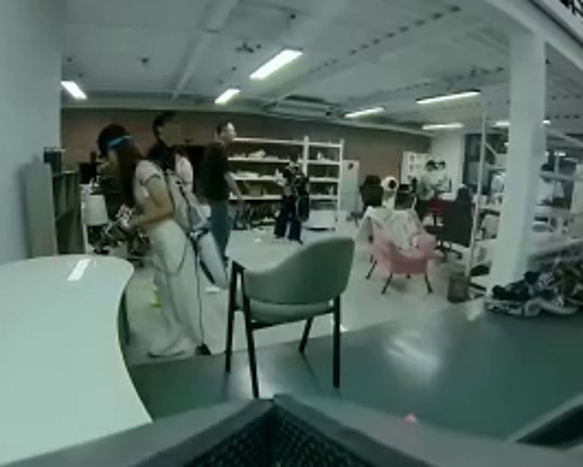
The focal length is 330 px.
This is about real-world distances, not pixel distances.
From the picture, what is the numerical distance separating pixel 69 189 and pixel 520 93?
11.676 ft

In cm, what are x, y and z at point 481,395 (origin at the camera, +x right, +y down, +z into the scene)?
(94.7, 79.7, 144.2)

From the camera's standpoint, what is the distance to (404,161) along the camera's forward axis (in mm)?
5307

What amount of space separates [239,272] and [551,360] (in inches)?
76.84

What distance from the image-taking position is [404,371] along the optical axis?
5.480 feet

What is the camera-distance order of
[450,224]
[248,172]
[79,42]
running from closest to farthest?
[79,42] < [450,224] < [248,172]

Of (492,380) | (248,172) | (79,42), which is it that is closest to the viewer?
(492,380)

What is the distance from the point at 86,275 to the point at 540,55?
358.4cm

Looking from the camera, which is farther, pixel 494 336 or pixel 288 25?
pixel 288 25

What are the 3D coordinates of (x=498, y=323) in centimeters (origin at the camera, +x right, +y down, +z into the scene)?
(156.1, 66.8, 225.5)

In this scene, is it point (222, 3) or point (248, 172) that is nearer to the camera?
point (222, 3)

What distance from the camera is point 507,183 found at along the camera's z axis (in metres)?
2.715

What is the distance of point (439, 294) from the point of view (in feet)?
11.174

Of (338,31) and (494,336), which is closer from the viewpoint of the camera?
(494,336)

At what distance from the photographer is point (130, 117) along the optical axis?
4.622 m

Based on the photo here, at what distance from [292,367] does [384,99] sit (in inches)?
178.04

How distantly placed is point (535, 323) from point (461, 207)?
2290mm

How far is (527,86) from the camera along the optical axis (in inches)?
96.71

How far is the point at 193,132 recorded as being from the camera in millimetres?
4874

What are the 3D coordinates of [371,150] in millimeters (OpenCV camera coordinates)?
(1303, -1349, 5255)

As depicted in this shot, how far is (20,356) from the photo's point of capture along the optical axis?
1.250ft

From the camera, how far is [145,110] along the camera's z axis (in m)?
4.673

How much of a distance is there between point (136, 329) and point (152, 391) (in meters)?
1.016
